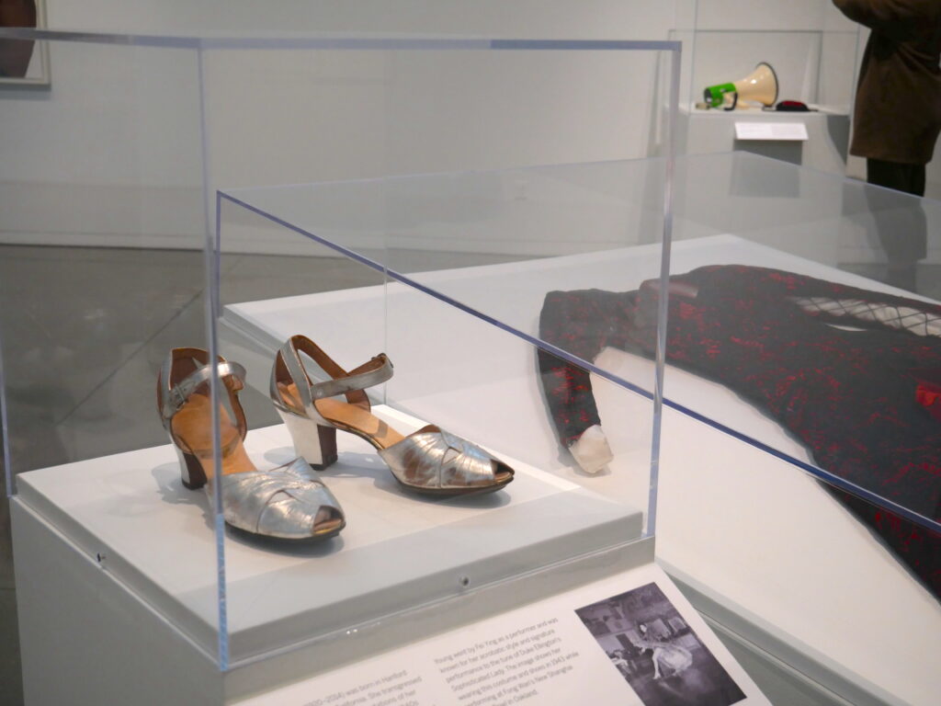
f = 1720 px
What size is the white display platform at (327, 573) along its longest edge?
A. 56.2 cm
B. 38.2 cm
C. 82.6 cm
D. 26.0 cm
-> A. 56.2 cm
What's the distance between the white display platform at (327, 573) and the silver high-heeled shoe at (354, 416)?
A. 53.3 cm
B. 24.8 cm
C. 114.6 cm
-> B. 24.8 cm
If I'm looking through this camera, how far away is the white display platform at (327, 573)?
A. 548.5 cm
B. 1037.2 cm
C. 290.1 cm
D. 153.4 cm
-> D. 153.4 cm
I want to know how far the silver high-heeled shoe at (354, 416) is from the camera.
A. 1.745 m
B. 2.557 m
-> A. 1.745 m
